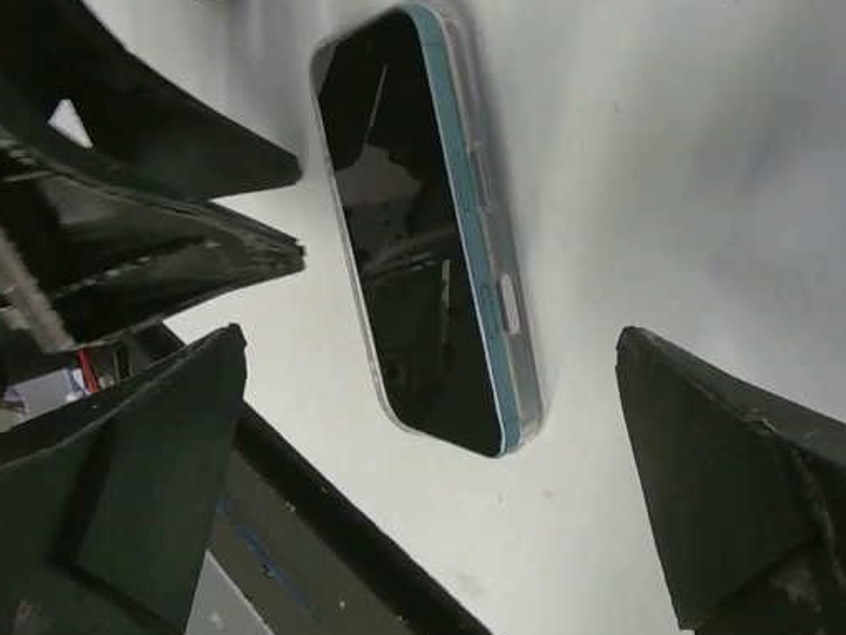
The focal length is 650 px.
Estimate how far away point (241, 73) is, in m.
0.295
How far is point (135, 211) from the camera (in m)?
0.202
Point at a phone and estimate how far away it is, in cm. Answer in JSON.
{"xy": [401, 108], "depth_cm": 20.4}
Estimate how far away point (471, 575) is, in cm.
26.8
